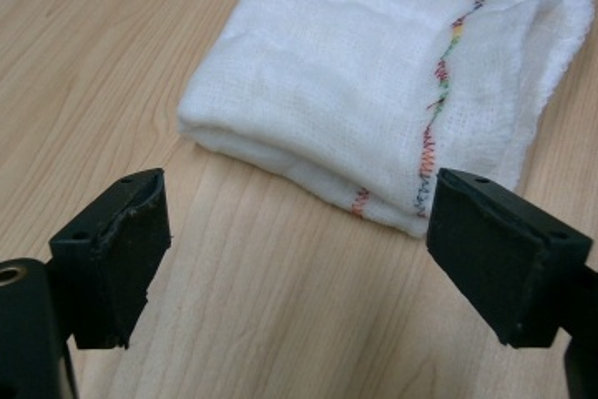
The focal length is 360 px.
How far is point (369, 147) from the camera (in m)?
0.132
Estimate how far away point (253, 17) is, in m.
0.158
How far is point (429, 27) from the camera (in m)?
0.155
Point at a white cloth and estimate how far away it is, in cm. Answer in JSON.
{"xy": [357, 93], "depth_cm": 14.0}
